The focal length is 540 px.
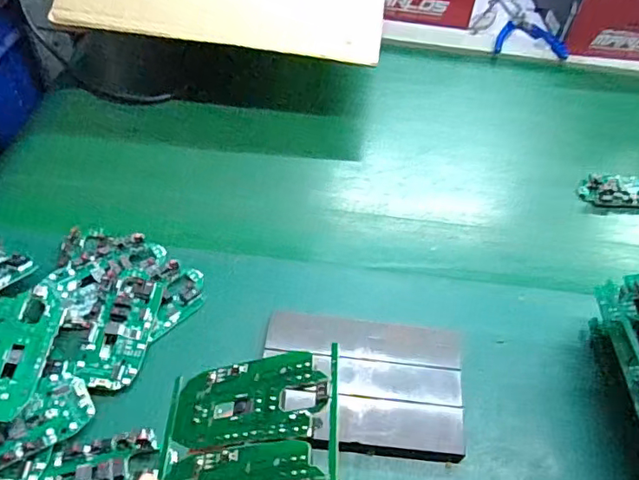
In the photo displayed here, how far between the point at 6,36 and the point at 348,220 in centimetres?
57.2

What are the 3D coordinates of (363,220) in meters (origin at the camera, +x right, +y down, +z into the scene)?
(0.043, -0.018, 0.512)

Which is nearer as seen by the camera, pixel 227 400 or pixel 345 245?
pixel 227 400

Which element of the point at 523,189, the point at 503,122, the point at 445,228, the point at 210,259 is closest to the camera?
the point at 210,259

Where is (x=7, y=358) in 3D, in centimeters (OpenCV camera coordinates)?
(-20.8, 8.0, 36.1)

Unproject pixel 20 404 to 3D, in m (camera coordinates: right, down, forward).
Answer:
(-0.193, 0.107, 0.347)

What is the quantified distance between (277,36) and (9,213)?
1.032 ft

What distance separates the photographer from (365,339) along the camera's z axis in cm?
40.8

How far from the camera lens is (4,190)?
1.701 feet

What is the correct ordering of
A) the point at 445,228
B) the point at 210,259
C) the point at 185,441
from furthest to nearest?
the point at 445,228, the point at 210,259, the point at 185,441

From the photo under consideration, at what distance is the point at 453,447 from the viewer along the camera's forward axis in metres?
0.354

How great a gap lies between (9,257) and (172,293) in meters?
0.131

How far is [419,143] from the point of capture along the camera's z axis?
599 millimetres

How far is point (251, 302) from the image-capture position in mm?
431

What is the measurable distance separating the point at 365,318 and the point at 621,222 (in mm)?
298

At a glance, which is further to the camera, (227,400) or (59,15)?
(59,15)

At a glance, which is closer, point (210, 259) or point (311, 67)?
point (210, 259)

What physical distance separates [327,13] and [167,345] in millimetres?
395

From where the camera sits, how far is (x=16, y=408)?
34.5 cm

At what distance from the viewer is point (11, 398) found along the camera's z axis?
1.138 ft

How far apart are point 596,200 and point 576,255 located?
0.090 m

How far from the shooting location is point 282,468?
9.88 inches

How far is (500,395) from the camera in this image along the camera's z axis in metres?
0.395
